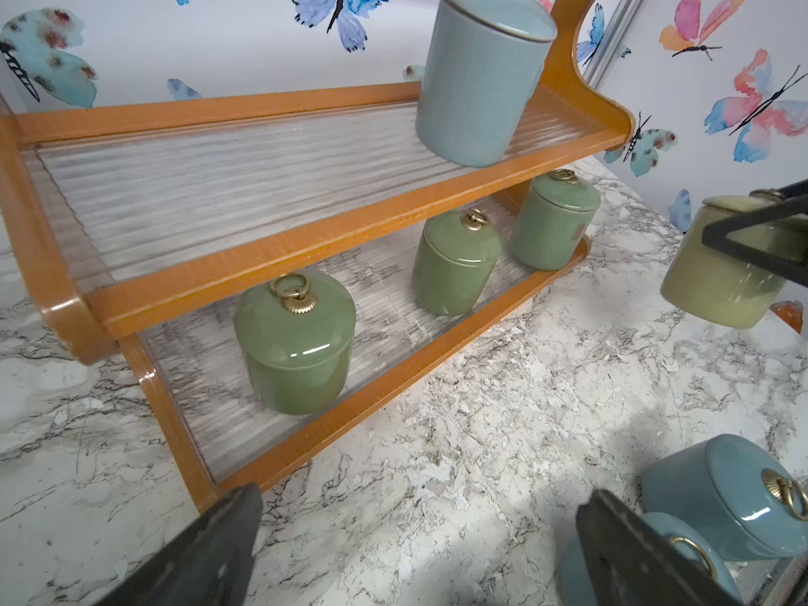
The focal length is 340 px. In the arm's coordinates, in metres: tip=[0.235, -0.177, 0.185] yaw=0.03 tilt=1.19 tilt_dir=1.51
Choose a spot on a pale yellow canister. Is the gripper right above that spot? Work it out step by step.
Pale yellow canister: pixel (719, 273)
Going straight down, the gripper lands at: (356, 570)
Offset right in the image ≈ 0.261 m
Offset up in the image ≈ 0.178 m
Image right, in the arm's axes = (cos(yaw), sin(yaw)) = (cos(0.03), sin(0.03)) = (1.000, 0.030)
Image up, in the arm's axes = (-sin(yaw), cos(yaw)) = (-0.030, 1.000)
Move = offset right × image right + offset up × image up = 0.261 × (1.000, 0.030) + 0.178 × (-0.030, 1.000) = (0.256, 0.186) m
New position = tip + move = (0.235, -0.177) + (0.256, 0.186) = (0.491, 0.009) m
Distance to move = √(0.256² + 0.186²) = 0.316 m
Lined up (within 0.02 m)? 0.316 ≥ 0.02, so no
